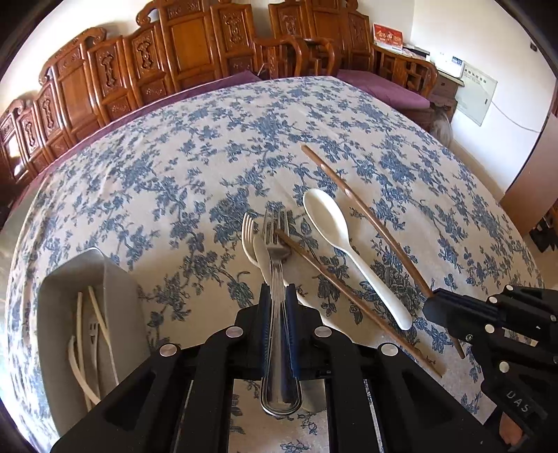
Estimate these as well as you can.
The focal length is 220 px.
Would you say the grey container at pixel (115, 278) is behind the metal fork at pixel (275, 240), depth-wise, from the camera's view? No
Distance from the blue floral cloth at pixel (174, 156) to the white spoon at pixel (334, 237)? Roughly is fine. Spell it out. Ten inches
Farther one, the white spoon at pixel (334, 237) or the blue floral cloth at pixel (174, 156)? The blue floral cloth
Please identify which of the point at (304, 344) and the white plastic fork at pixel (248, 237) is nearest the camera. The point at (304, 344)
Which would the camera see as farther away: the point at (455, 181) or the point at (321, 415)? The point at (455, 181)
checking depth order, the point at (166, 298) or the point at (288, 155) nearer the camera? The point at (166, 298)
